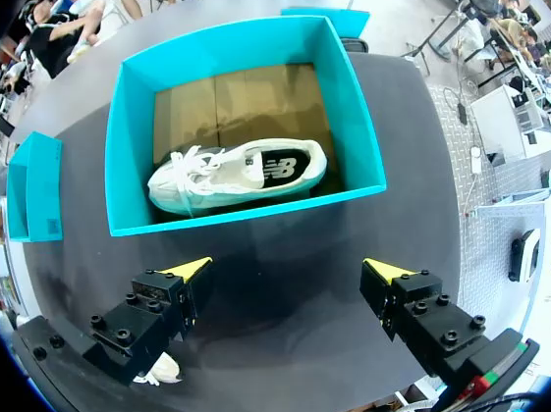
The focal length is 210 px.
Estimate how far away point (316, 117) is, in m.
0.377
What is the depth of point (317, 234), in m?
0.358
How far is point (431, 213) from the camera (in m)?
0.379
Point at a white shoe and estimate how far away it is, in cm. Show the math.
Position in the image: (240, 175)
Edge pixels: (231, 147), (243, 203)
Apparent size = sqrt((243 - 231)^2 + (203 - 147)^2) = 57 px
Actual size ≈ 7.5 cm
Distance from the camera = focal length * actual size / apparent size = 210 * 7.5 / 57 = 27.6 cm
